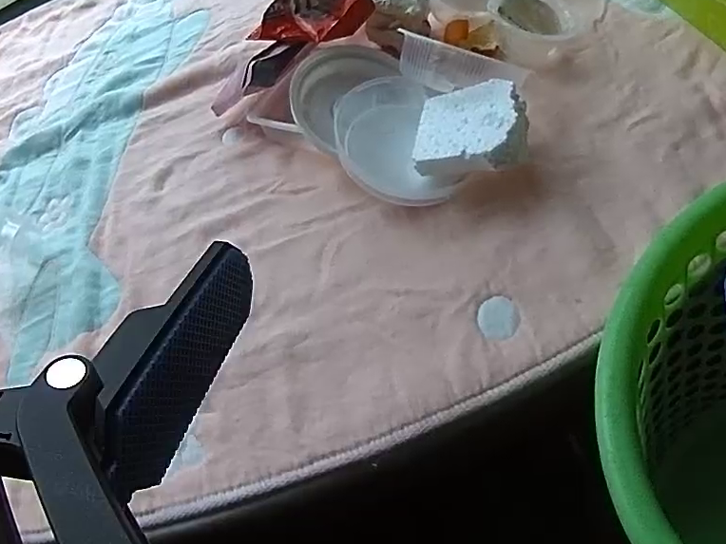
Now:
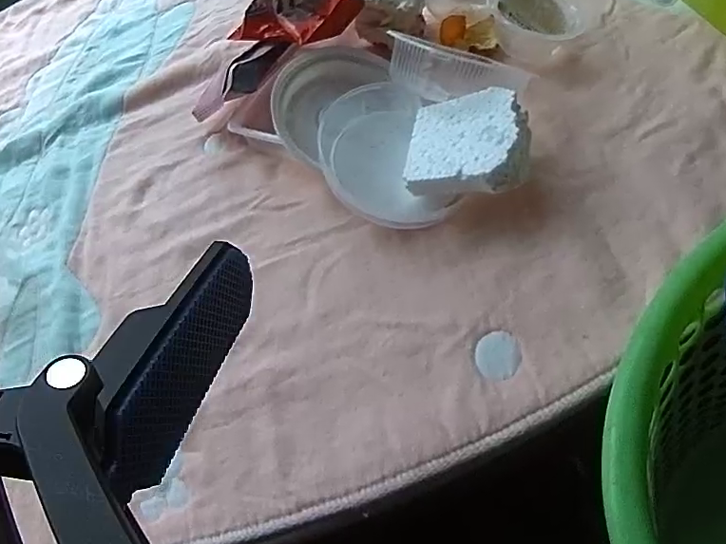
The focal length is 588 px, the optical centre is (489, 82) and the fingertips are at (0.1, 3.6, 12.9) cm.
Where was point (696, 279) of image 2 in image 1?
[677, 244]
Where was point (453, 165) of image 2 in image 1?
[458, 146]
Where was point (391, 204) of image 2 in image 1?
[401, 183]
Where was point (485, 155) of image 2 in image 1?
[487, 137]
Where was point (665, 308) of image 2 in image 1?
[649, 268]
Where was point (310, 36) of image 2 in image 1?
[325, 34]
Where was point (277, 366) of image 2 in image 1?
[293, 331]
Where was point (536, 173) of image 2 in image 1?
[533, 159]
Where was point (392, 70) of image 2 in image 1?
[401, 66]
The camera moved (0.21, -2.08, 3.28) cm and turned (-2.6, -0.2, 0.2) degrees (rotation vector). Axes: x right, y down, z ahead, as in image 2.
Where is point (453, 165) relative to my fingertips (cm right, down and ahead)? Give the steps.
Same point in image 1: (458, 146)
Lens distortion: small
With the camera's turn undone = (458, 146) rotated by (2.6, 0.2, -0.2) degrees = (460, 119)
Shift in y = 119 - 165 = -46 px
Pixels from centre = 119 - 82 = 37 px
Depth = (focal length · move down - pixels from centre · move ahead) / shift = (588 · (-2.08) - 37 · 3.28) / (-46) = (-1223.04 - 121.36) / (-46) = -1344.4 / (-46) = 29.2 cm
Right of the camera = (x - centre x) · depth / focal length = (453 - 489) · 29.2 / 588 = -1.8 cm
Down from the camera = (y - centre y) · depth / focal length = (165 - 82) · 29.2 / 588 = 4.1 cm
From the fingertips = (right, down, depth) - fingertips = (-1.8, 4.1, 29.2) - (0.1, 3.6, 12.9) = (-1.9, 0.5, 16.3) cm
Would closing now pinch that exact spot? no
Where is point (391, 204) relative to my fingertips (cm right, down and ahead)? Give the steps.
Same point in image 1: (401, 183)
Lens distortion: small
With the camera's turn undone = (401, 183) rotated by (2.6, 0.2, -0.2) degrees = (404, 156)
Shift in y = 156 - 204 = -48 px
Pixels from centre = 156 - 82 = 74 px
Depth = (focal length · move down - pixels from centre · move ahead) / shift = (588 · (-2.08) - 74 · 3.28) / (-48) = (-1223.04 - 242.72) / (-48) = -1465.76 / (-48) = 30.5 cm
Right of the camera ≈ -5.2 cm
Down from the camera ≈ 6.5 cm
From the fingertips = (right, down, depth) - fingertips = (-5.2, 6.5, 30.5) - (0.1, 3.6, 12.9) = (-5.3, 2.9, 17.6) cm
Would closing now pinch that exact spot? no
